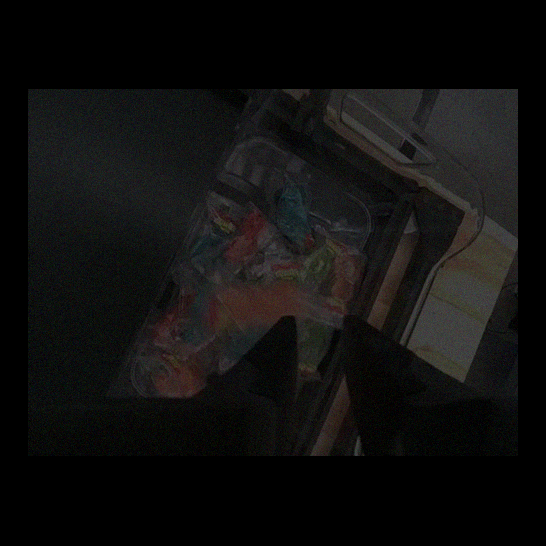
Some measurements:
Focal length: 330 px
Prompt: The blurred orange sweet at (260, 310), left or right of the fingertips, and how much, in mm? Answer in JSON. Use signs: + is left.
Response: {"left_mm": 30}

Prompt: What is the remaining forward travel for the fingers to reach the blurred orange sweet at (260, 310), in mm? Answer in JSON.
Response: {"estimate_mm": 126}

